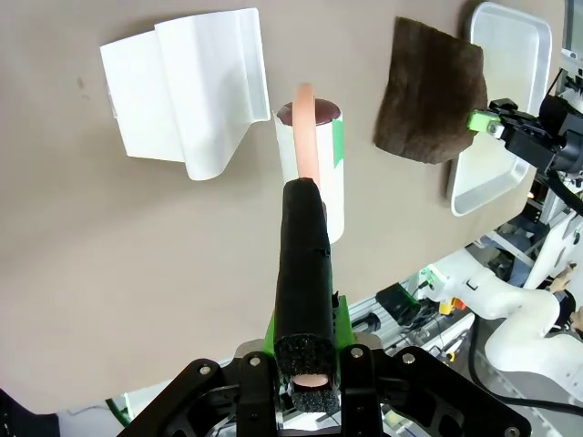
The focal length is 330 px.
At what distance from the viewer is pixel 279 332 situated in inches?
3.95

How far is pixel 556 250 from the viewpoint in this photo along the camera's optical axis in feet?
5.943

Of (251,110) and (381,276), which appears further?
(381,276)

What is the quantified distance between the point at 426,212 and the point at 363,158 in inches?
7.87

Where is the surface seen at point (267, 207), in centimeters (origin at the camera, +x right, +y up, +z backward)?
(-3.5, 3.2, -37.2)

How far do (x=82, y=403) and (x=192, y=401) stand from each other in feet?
1.596

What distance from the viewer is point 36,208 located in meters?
0.241

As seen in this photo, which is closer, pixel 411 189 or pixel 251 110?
pixel 251 110

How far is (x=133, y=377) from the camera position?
415mm

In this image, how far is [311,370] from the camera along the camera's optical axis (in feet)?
0.335

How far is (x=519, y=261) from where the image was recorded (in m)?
2.094

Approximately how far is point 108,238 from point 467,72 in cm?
41.3

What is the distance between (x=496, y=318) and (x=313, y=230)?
0.864m

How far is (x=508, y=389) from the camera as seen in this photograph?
260.0 cm

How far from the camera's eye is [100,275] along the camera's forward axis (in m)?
0.312

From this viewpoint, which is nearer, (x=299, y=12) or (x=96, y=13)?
(x=96, y=13)

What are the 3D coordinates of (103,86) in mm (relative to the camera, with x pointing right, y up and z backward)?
(-162, 125, -222)

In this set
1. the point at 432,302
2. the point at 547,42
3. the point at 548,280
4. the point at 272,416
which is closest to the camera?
the point at 272,416

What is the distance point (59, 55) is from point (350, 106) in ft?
0.985

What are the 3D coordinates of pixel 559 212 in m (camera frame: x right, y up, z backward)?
(1.666, 0.145, -1.626)

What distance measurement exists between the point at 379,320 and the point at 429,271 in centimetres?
20.1

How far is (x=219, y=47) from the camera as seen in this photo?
7.88 inches

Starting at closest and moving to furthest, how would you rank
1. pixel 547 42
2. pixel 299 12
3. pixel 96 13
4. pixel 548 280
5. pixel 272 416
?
pixel 272 416, pixel 96 13, pixel 299 12, pixel 547 42, pixel 548 280
